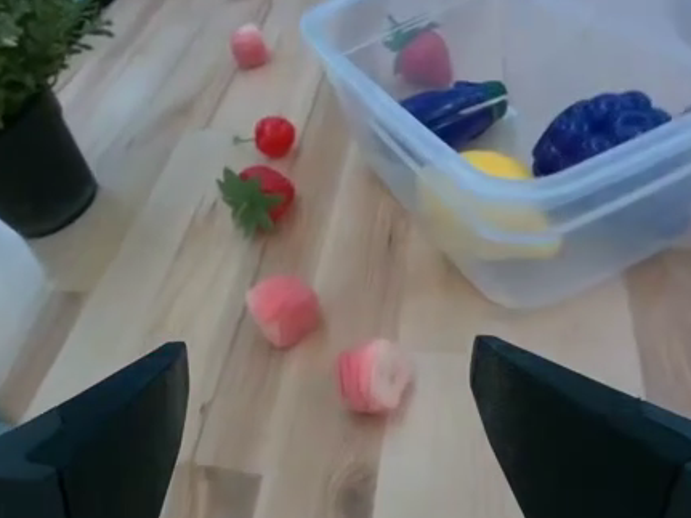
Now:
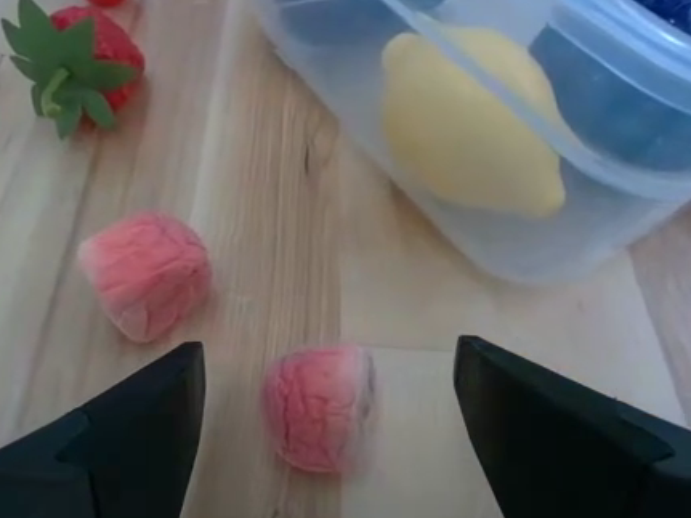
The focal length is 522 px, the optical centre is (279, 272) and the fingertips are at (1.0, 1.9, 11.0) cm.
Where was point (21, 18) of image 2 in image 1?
[225, 178]
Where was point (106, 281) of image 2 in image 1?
[258, 312]
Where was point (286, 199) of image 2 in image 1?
[372, 265]
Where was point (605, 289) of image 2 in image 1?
[599, 312]
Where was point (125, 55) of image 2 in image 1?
[280, 189]
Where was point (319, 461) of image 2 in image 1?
[362, 406]
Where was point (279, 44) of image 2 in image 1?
[377, 170]
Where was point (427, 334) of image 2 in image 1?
[457, 342]
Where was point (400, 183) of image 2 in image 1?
[444, 250]
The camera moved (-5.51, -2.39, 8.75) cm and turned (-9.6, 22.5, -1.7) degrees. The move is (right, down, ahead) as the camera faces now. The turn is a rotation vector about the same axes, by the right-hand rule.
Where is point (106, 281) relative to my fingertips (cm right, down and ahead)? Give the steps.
Match in image 1: (258, 312)
Lens distortion: small
Without the rotation = (258, 312) rotated by (9.6, -22.5, 1.7) degrees = (37, 219)
Parallax in x = 37 - 106 = -69 px
Pixels from centre = 37 - 279 = -242 px
Depth = (focal length · move right - pixels from centre · move ahead) / parallax = (522 · (-5.51) - (-242) · 8.75) / (-69) = (-2876.22 - (-2117.5)) / (-69) = -758.72 / (-69) = 11.0 cm
Right of the camera = (x - centre x) · depth / focal length = (106 - 279) · 11.0 / 522 = -3.6 cm
Down from the camera = (y - centre y) · depth / focal length = (281 - 272) · 11.0 / 522 = 0.2 cm
Offset = (right, down, depth) - fingertips = (-3.6, 0.2, 11.0) - (1.0, 1.9, 11.0) = (-4.6, -1.7, 0.0) cm
Between the fingers? maybe
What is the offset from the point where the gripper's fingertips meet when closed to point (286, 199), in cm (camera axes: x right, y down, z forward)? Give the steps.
Match in image 1: (372, 265)
Lens distortion: small
Without the rotation = (372, 265) rotated by (9.6, -22.5, 1.7) degrees = (165, 175)
Parallax in x = 165 - 286 = -121 px
Pixels from centre = 165 - 279 = -114 px
Depth = (focal length · move right - pixels from centre · move ahead) / parallax = (522 · (-5.51) - (-114) · 8.75) / (-121) = (-2876.22 - (-997.5)) / (-121) = -1878.72 / (-121) = 15.5 cm
Right of the camera = (x - centre x) · depth / focal length = (286 - 279) · 15.5 / 522 = 0.2 cm
Down from the camera = (y - centre y) · depth / focal length = (199 - 272) · 15.5 / 522 = -2.2 cm
Offset = (right, down, depth) - fingertips = (0.2, -2.2, 15.5) - (1.0, 1.9, 11.0) = (-0.8, -4.1, 4.5) cm
Between the fingers? no
